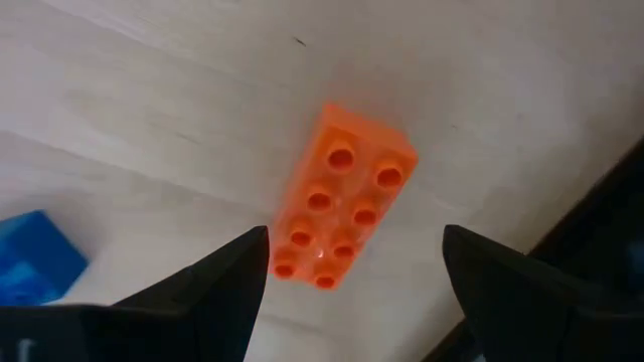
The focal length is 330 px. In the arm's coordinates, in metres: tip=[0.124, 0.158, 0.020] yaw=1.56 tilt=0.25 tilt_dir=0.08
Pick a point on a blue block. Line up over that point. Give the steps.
Blue block: pixel (43, 262)
Going straight down, the gripper lands at: (353, 223)
Gap right in the image: about -0.129 m
Gap up in the image: about -0.028 m
Image right, in the arm's axes = (cos(yaw), sin(yaw)) = (cos(1.56), sin(1.56)) = (0.011, 1.000)
Image up, in the arm's axes = (-sin(yaw), cos(yaw)) = (-1.000, 0.011)
Move = gap right * image right + gap up * image up = -0.129 * (0.011, 1.000) + (-0.028) * (-1.000, 0.011) = (0.027, -0.129) m
Target = tip + move = (0.124, 0.158) + (0.027, -0.129) = (0.151, 0.029) m
Length of the move = sqrt(0.027^2 + (-0.129)^2) = 0.132 m
Already lined up (within 0.02 m)? 0.132 >= 0.02, so no
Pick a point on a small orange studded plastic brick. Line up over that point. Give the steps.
Small orange studded plastic brick: pixel (356, 166)
Going straight down, the gripper lands at: (353, 223)
Gap right in the image: about 0.000 m
Gap up in the image: about 0.022 m
Image right, in the arm's axes = (cos(yaw), sin(yaw)) = (cos(1.56), sin(1.56)) = (0.011, 1.000)
Image up, in the arm's axes = (-sin(yaw), cos(yaw)) = (-1.000, 0.011)
Move = gap right * image right + gap up * image up = 0.000 * (0.011, 1.000) + 0.022 * (-1.000, 0.011) = (-0.022, 0.000) m
Target = tip + move = (0.124, 0.158) + (-0.022, 0.000) = (0.102, 0.158) m
Length of the move = sqrt((-0.022)^2 + 0.000^2) = 0.022 m
Already lined up (within 0.02 m)? 0.022 >= 0.02, so no
